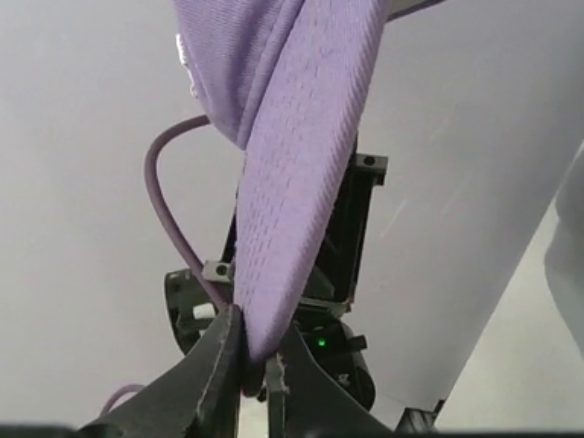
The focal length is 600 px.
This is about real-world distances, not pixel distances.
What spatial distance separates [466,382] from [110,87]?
0.543m

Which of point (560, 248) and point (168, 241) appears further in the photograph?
point (168, 241)

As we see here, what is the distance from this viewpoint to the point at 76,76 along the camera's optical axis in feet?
2.093

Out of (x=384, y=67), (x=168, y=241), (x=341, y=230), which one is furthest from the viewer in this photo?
(x=168, y=241)

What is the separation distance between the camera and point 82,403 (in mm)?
801

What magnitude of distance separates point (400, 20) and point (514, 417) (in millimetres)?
435

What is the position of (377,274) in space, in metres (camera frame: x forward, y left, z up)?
(0.752, -0.108, -0.071)

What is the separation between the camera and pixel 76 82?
64.0cm

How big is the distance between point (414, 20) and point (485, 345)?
0.384m

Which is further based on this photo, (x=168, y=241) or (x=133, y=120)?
(x=168, y=241)

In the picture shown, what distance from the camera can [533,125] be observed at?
68.9 cm

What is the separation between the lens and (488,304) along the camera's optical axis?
0.780 meters

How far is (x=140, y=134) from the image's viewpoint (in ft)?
2.182

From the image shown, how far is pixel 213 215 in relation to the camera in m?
0.703

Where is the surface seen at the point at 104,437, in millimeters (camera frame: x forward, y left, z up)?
(69, 22, -26)

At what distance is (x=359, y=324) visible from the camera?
780mm

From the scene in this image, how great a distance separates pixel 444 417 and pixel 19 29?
26.36 inches
